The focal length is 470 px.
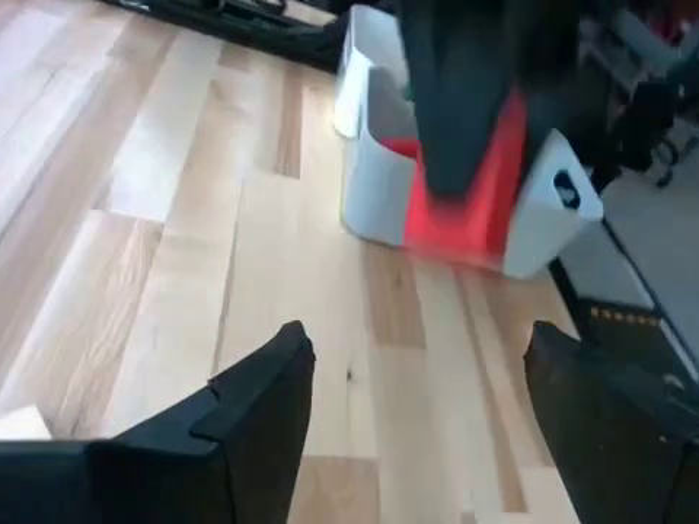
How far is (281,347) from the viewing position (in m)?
0.093

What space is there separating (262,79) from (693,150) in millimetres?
3995

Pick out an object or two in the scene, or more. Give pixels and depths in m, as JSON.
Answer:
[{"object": "red block", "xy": [466, 232], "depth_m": 0.157}]

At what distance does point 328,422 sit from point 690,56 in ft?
2.057

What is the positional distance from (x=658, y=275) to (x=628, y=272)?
6.11 inches

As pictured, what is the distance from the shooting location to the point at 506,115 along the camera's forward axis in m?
0.159

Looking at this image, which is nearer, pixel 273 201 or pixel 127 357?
pixel 127 357

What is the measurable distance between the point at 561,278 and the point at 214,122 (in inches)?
13.05

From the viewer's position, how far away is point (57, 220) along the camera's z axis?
0.286 m

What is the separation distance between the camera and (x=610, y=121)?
0.624 m

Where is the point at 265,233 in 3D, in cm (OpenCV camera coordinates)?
(-5.8, -2.0, 33.4)

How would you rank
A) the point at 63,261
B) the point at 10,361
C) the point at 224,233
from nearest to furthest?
the point at 10,361, the point at 63,261, the point at 224,233

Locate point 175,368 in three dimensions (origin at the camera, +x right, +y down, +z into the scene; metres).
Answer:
(-0.089, 0.055, 0.246)

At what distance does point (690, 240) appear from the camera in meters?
2.374

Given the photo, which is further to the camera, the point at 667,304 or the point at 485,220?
the point at 667,304

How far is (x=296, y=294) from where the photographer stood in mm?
305

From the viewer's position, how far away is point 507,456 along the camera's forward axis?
272 mm

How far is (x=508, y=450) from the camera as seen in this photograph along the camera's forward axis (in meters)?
0.274
